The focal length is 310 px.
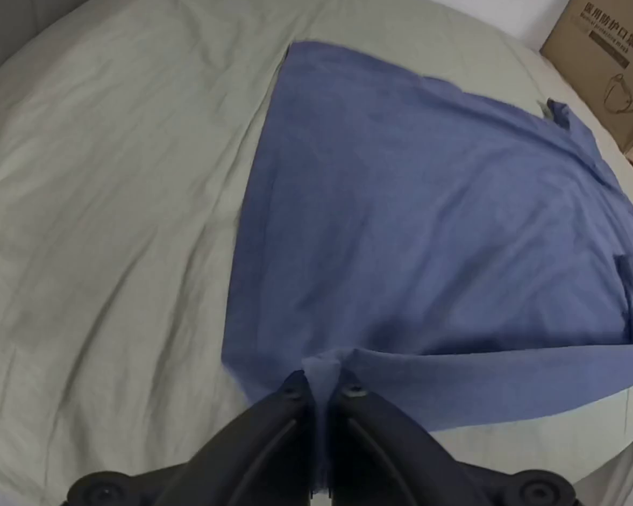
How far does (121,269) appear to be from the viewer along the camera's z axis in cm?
17.7

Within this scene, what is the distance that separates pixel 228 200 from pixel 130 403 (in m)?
0.152

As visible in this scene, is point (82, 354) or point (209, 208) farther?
point (209, 208)

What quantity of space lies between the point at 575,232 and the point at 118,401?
1.498 ft

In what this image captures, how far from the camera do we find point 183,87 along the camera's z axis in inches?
10.69

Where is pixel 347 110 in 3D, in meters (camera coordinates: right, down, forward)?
(0.032, -0.147, 0.293)

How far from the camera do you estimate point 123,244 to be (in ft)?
0.607

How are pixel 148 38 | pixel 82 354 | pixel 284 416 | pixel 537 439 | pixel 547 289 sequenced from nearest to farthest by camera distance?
pixel 284 416, pixel 82 354, pixel 537 439, pixel 547 289, pixel 148 38

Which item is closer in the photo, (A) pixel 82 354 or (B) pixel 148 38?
(A) pixel 82 354

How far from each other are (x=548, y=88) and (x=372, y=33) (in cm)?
49.9

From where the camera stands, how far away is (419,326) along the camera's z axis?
194mm

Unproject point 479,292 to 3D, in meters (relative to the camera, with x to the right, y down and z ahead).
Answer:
(0.126, 0.031, 0.215)

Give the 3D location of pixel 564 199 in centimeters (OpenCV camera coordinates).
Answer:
(31.2, -6.6, 29.9)

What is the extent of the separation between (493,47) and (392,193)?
2.298 feet

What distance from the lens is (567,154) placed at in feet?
1.158

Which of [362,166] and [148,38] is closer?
[362,166]

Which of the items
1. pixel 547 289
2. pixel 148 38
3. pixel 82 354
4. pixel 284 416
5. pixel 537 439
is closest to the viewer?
pixel 284 416

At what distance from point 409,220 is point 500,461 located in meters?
0.201

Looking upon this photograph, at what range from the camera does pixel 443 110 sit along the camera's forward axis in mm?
328

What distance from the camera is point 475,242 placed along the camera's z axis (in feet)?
0.780

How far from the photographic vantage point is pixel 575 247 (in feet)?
0.873

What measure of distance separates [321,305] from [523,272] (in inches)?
7.41

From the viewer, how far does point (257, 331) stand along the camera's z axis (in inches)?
6.88
